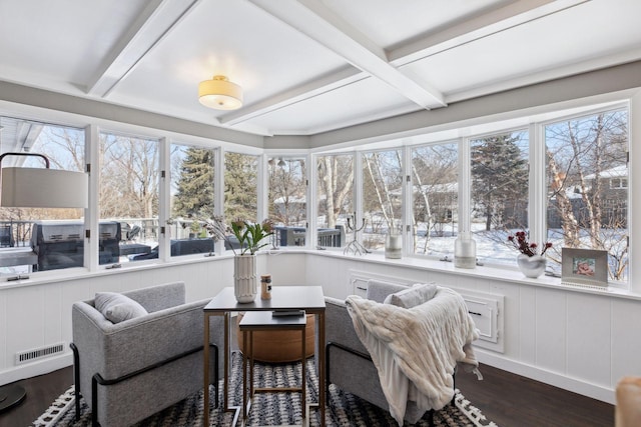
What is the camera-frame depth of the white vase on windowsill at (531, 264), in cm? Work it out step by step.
Opposite edges: (517, 262), (546, 262)
Real size across the line of sight ≈ 25.8 cm
Size in the image = 546 - 517 = 29 px
Focal length ≈ 310 px
Depth = focal length · real size / size in the image = 310 · 25.8 / 29 = 275.8 cm
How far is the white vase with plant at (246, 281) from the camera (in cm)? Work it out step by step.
Opposite edges: (244, 254), (246, 303)
Real size across the line of sight ≈ 32.5 cm
Size in the image = √((246 - 244)² + (303 - 254)²) = 49 px
Depth = focal length · real size / size in the image = 310 · 32.5 / 49 = 205.6 cm
